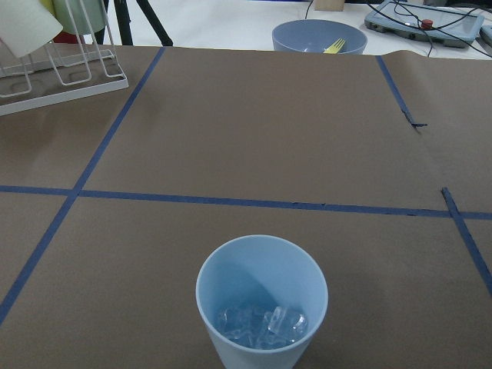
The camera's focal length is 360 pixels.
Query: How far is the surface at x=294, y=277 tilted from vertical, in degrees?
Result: 12 degrees
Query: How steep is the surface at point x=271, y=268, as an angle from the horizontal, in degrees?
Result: 78 degrees
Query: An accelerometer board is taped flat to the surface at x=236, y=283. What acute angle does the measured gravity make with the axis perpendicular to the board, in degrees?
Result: 77 degrees
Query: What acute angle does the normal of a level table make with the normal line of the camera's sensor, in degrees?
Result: 47 degrees
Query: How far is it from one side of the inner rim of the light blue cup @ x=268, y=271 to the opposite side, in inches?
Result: 2.9 inches
